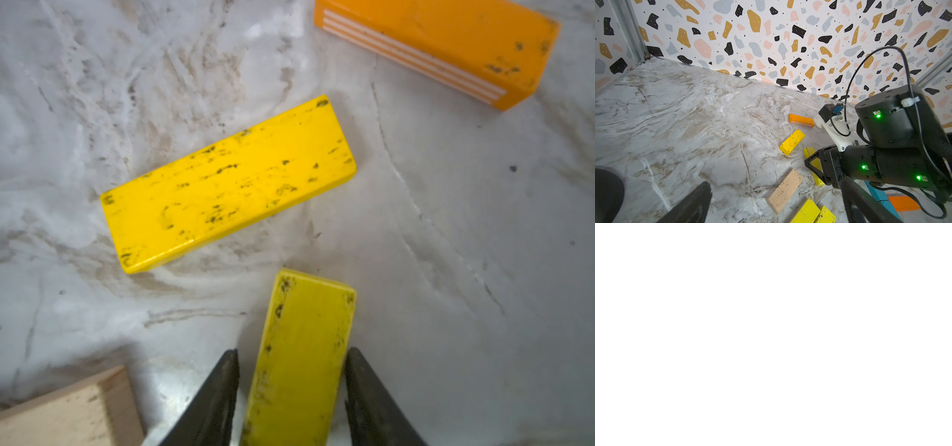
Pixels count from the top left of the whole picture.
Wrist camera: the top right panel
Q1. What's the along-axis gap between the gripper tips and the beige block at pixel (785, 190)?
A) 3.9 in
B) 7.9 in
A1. A

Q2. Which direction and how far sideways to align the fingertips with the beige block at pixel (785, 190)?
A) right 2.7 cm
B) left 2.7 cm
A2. A

